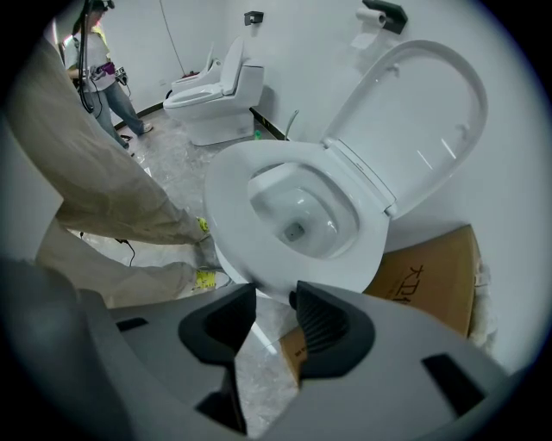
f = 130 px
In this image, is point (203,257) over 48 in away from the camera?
no
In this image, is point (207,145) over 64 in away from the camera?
no
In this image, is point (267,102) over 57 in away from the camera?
no
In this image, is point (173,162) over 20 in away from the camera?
yes
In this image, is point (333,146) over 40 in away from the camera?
no
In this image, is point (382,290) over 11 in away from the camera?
yes
